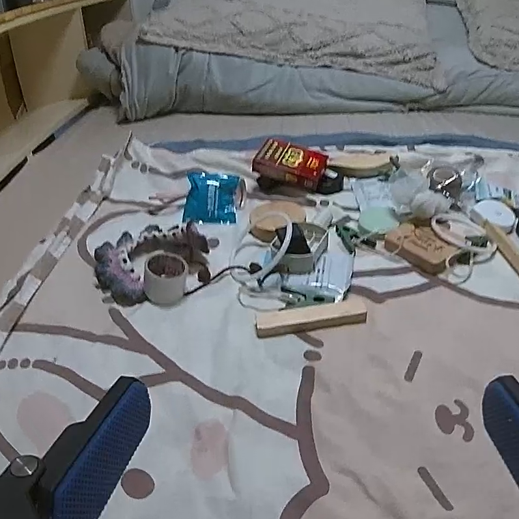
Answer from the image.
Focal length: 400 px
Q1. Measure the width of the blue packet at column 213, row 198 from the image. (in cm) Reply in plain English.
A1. The physical width of the blue packet at column 213, row 198 comes out to 7.1 cm.

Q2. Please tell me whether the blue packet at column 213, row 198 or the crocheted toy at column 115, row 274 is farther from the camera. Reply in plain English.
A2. For the blue packet at column 213, row 198 versus the crocheted toy at column 115, row 274, the deeper object is the blue packet.

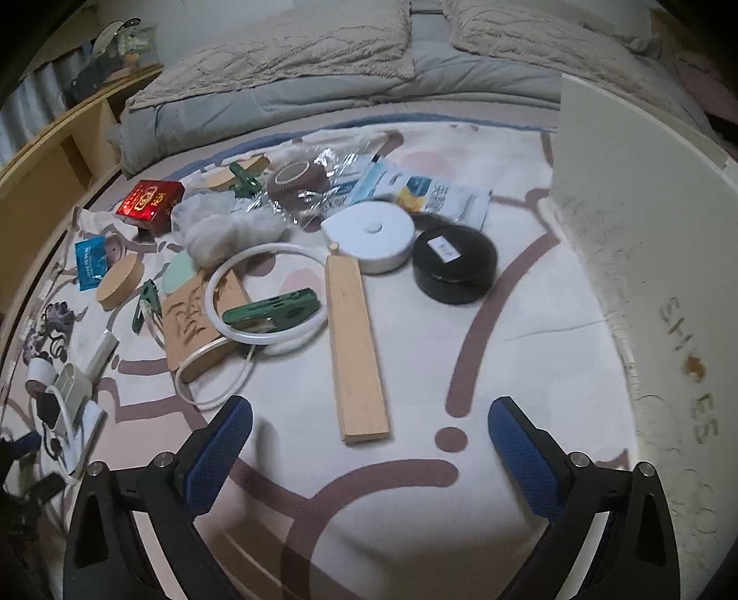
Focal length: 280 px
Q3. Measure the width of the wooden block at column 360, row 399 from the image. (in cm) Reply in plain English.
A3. The physical width of the wooden block at column 360, row 399 comes out to 1.9 cm.

